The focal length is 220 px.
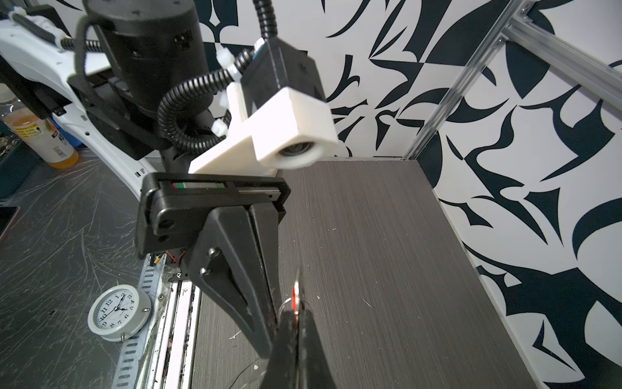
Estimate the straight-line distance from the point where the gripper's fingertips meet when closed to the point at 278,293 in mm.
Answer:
34

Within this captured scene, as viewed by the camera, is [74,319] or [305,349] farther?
[74,319]

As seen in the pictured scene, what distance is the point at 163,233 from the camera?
0.118m

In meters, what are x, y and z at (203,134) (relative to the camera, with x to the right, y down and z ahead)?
(-0.076, -0.048, 0.177)

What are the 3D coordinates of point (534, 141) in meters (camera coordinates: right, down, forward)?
(0.540, -0.118, 0.493)

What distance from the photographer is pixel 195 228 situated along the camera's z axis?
12.9 centimetres

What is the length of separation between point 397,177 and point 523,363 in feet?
1.688

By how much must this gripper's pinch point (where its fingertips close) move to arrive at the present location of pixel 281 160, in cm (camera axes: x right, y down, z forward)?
(-0.7, -6.7, 1.2)

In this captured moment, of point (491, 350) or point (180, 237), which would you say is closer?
point (180, 237)

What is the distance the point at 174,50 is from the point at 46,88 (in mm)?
322

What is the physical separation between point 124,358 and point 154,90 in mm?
480

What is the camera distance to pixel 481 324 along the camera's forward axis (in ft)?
1.703

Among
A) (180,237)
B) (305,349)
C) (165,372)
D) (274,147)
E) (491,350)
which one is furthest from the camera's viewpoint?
(491,350)

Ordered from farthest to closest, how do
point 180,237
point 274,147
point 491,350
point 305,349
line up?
1. point 491,350
2. point 180,237
3. point 274,147
4. point 305,349

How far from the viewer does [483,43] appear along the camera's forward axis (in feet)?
1.867

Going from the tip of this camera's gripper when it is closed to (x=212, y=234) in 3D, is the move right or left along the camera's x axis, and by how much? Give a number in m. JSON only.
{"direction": "left", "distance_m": 0.048}

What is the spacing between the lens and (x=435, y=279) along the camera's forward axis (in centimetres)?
56.7

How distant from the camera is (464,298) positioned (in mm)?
549

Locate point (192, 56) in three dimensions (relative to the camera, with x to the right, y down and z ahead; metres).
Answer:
(-0.069, -0.086, 0.142)

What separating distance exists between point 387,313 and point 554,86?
579 millimetres

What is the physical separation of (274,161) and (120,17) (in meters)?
0.112

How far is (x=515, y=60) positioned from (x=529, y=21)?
0.069 meters

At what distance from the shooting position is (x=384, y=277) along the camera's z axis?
1.800 ft

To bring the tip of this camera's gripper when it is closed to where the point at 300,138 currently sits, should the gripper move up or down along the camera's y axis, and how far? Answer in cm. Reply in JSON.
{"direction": "up", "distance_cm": 7.2}

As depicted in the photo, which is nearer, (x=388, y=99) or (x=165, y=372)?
(x=165, y=372)

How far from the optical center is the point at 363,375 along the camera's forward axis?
1.422ft

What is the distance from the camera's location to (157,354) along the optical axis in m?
0.408
